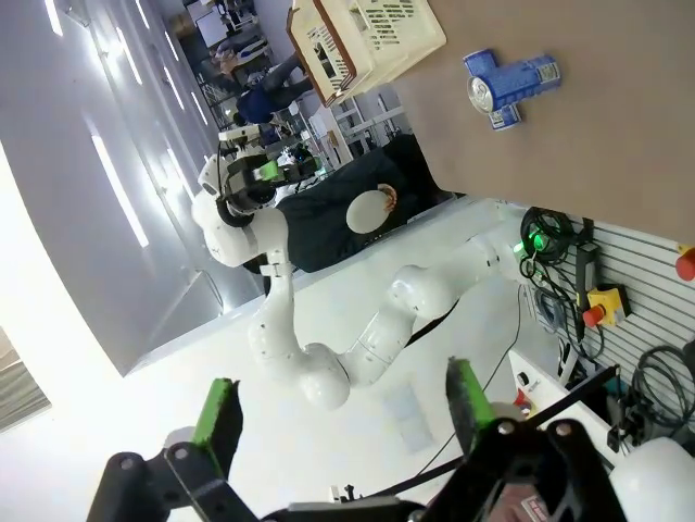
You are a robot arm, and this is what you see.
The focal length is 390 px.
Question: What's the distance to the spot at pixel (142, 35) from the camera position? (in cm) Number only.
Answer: 496.1

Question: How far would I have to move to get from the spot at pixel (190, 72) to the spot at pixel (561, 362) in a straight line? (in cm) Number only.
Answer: 725.9

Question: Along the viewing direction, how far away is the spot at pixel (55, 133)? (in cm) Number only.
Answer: 221.0

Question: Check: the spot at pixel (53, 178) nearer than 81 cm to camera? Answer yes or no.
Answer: no

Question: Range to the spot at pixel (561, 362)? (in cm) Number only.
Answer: 105.8

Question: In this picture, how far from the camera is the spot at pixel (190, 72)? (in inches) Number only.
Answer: 238.6

